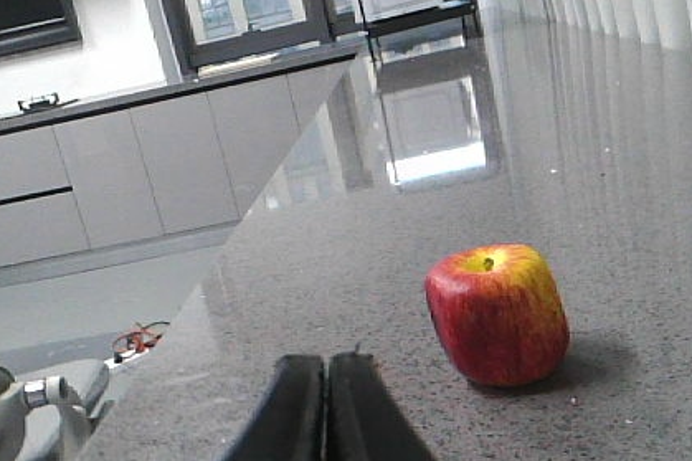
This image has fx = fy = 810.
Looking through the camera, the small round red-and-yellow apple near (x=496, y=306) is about 15.8 inches away.
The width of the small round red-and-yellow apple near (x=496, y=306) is 2.5 inches.
